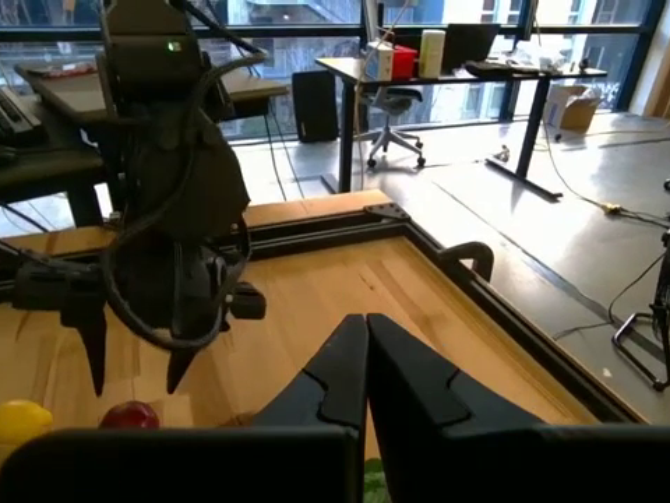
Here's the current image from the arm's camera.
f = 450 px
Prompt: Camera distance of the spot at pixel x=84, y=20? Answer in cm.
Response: That's 279.5 centimeters.

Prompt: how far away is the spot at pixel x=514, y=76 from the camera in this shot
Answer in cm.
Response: Close to 244.5 centimeters.

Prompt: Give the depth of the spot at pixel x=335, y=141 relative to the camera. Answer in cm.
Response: The spot at pixel x=335, y=141 sits about 365.8 centimeters away.

